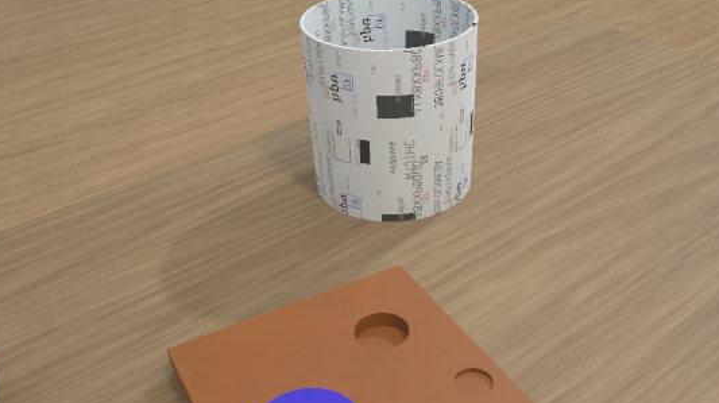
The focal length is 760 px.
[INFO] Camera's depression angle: 32°
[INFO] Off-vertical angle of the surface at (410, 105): 0°
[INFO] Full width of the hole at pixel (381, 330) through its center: 3 centimetres
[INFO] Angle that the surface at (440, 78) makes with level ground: 90°
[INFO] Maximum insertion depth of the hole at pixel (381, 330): 1 centimetre
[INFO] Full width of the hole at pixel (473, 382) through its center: 2 centimetres
